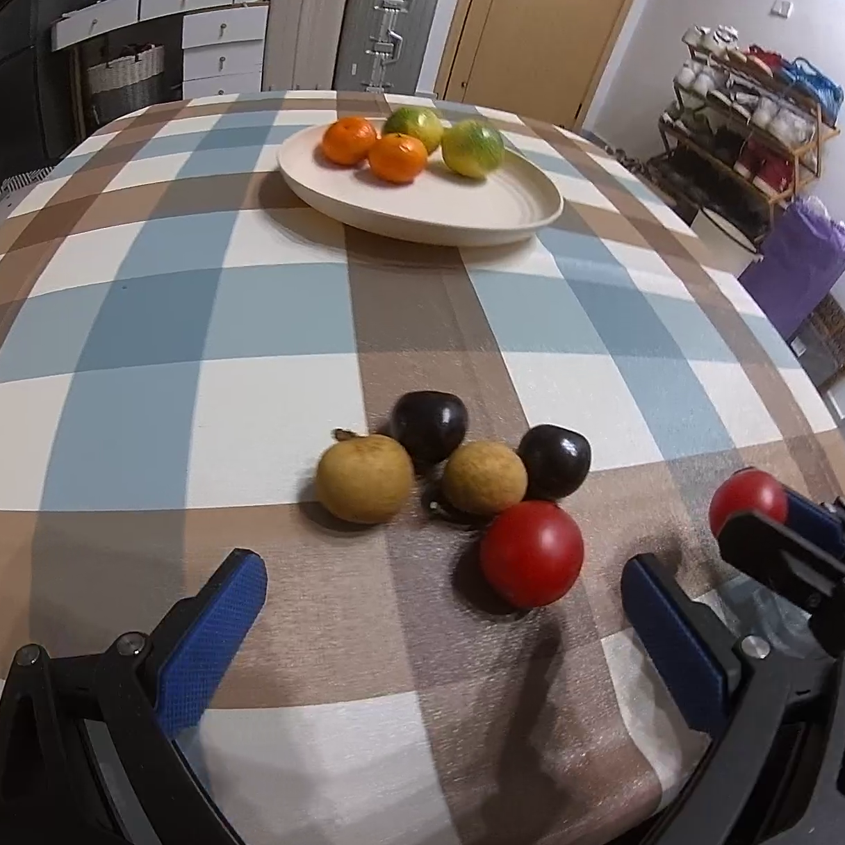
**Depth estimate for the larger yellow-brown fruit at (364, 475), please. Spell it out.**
Twelve centimetres.

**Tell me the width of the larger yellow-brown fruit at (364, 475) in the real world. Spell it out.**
Three centimetres.

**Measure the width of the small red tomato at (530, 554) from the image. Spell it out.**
Three centimetres.

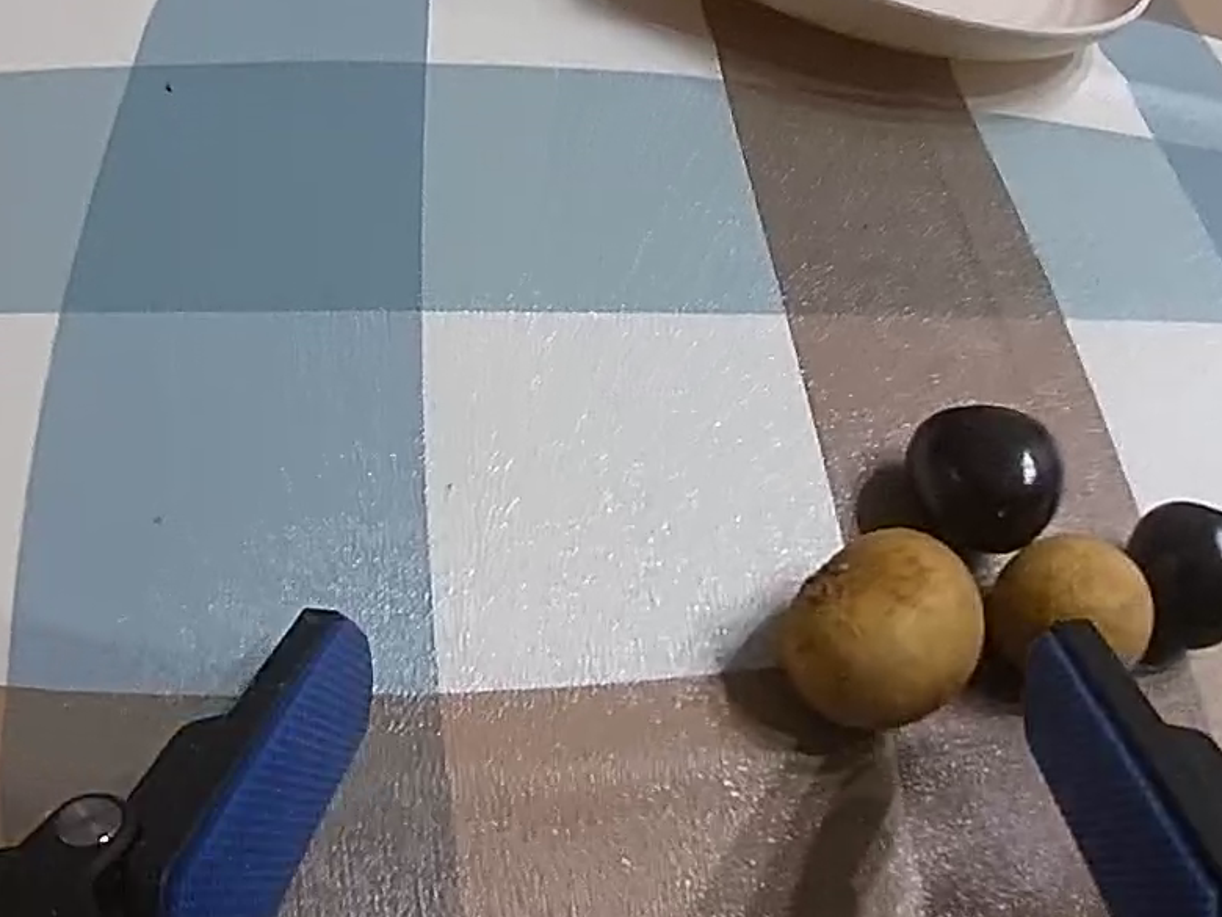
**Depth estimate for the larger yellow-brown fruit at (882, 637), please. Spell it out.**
Twelve centimetres.

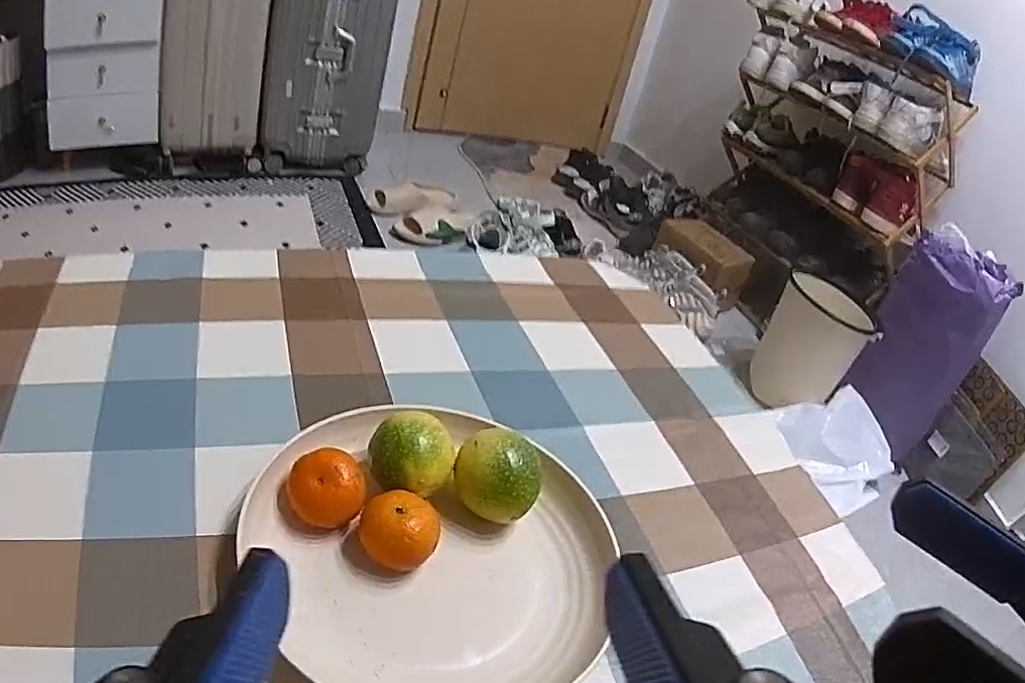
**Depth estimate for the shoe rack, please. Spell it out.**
One hundred fourteen centimetres.

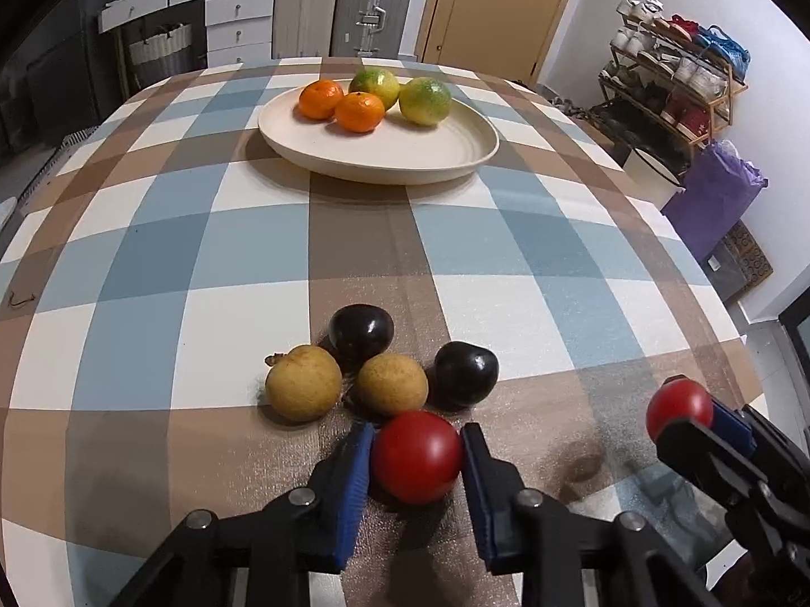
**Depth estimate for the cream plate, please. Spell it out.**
Twenty-five centimetres.

